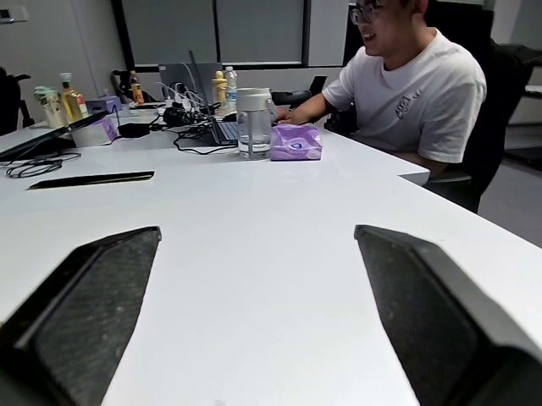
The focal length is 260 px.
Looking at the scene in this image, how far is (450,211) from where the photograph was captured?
374mm

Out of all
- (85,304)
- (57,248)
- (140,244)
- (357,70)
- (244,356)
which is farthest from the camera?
(357,70)

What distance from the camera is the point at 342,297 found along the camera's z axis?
23.5 centimetres

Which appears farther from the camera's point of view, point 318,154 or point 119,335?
point 318,154

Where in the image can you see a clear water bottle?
(253, 124)

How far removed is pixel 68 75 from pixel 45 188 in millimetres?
669

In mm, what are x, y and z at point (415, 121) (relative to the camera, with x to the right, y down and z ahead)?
(448, -288, 769)

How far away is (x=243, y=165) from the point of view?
0.58 meters

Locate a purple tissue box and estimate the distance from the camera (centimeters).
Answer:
(296, 141), 58.6 centimeters

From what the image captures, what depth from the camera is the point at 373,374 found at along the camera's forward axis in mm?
175

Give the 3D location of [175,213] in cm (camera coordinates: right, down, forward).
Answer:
(-13.2, -0.6, 37.9)

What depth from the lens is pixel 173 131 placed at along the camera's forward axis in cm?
89.5

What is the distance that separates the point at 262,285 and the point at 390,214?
0.754ft

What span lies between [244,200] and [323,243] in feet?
0.52

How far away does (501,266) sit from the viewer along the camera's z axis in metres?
0.27

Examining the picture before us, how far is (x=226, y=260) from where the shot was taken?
0.927 ft

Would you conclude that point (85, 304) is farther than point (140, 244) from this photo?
No

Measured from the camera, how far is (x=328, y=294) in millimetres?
237

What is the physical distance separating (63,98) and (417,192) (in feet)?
3.65
